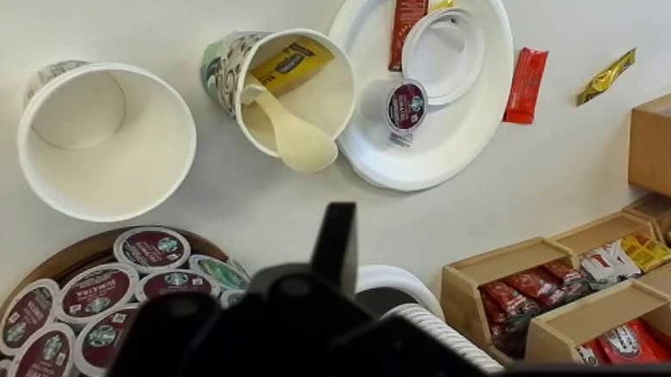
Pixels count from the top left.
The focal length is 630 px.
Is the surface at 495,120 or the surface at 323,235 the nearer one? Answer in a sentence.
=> The nearer one is the surface at 323,235.
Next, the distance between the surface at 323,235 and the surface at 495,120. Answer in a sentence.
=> The distance is about 569 millimeters.
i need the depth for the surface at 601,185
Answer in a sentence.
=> It's 847 millimeters away.
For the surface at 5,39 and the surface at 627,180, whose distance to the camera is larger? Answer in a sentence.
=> The surface at 627,180 is the more distant one.
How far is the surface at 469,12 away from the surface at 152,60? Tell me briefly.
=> roughly 313 millimeters
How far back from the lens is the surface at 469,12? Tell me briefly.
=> Looks like 615 millimeters.
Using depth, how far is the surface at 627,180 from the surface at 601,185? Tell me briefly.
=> Around 63 millimeters.
